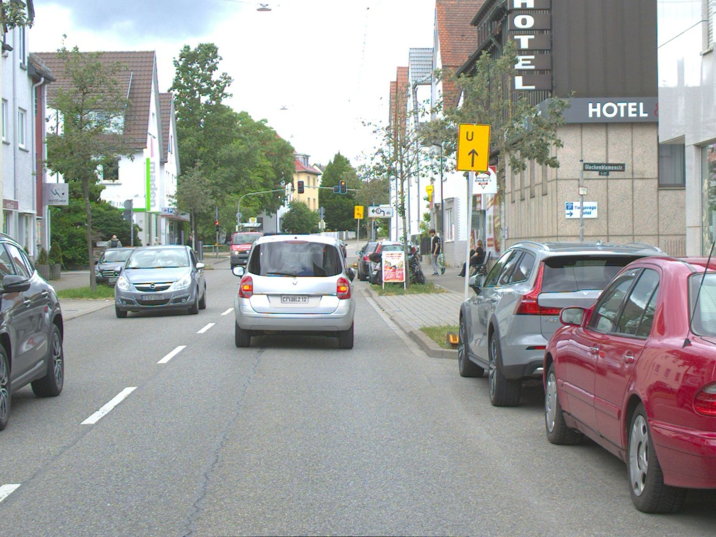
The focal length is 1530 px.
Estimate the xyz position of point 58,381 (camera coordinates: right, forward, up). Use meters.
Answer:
(-2.92, 14.93, -1.10)

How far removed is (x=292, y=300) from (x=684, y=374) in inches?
497

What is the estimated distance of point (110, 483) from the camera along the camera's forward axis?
31.7ft

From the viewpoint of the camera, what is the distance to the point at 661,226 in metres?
38.6

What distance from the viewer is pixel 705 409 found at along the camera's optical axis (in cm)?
767

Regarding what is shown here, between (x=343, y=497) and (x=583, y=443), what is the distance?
2.57 meters

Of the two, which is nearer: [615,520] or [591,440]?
[615,520]

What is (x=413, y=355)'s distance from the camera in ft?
68.0

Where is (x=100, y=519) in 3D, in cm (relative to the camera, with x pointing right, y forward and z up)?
(-143, 848, -138)

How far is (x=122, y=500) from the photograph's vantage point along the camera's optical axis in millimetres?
8983

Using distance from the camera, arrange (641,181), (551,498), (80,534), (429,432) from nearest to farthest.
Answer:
(80,534)
(551,498)
(429,432)
(641,181)

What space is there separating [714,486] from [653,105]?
31.6m

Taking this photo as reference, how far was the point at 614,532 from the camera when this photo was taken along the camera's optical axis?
8.14m

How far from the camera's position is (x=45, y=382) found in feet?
45.3

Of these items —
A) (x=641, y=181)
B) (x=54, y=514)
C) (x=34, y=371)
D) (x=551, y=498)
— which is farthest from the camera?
(x=641, y=181)

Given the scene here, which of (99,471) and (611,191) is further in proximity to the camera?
(611,191)

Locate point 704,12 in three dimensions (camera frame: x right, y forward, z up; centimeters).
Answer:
(562, 2500, 414)

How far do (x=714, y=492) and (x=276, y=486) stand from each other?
301 cm

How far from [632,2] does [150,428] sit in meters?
28.5

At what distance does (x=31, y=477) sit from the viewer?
9906 millimetres

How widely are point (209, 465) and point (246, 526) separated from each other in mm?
2282

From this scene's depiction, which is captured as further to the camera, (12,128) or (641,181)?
(12,128)

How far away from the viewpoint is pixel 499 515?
8663 millimetres
